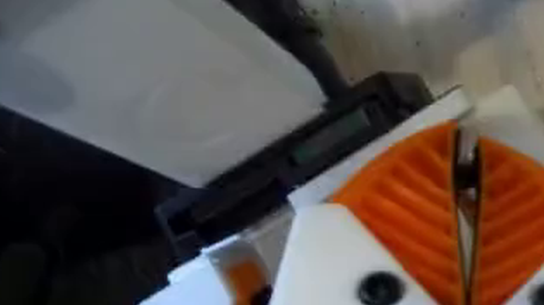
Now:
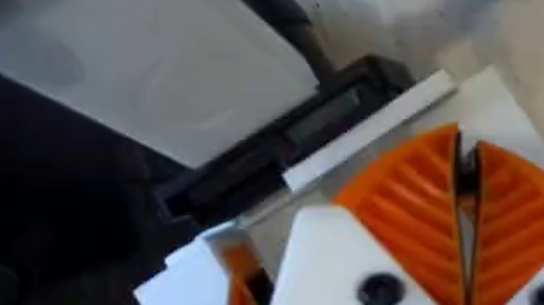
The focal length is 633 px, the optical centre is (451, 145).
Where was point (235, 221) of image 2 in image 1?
[241, 234]
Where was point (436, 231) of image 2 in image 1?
moved
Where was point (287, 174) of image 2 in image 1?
[291, 195]
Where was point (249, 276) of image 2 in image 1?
[253, 295]
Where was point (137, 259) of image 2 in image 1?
[160, 241]
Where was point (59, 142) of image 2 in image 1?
hidden
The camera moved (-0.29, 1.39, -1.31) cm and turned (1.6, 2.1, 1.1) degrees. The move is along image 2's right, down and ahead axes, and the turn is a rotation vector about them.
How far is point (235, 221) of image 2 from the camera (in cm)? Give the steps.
In image 1: (241, 234)
Lens distortion: small
With the camera's turn undone = (241, 234) rotated by (-1.6, -2.1, -1.1) degrees = (216, 258)
Shift in y = 258 - 221 = 37 px
Pixels from centre = 258 - 145 = 113 px
Depth = (focal length * move down - pixels from centre * move ahead) / shift = (633 * 1.39 - 113 * (-1.31)) / 37 = (879.87 - (-148.03)) / 37 = 1027.9 / 37 = 27.8 cm
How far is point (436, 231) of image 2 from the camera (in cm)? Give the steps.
In image 1: it moved, so can't triangulate
Estimated depth ~ 16.2 cm
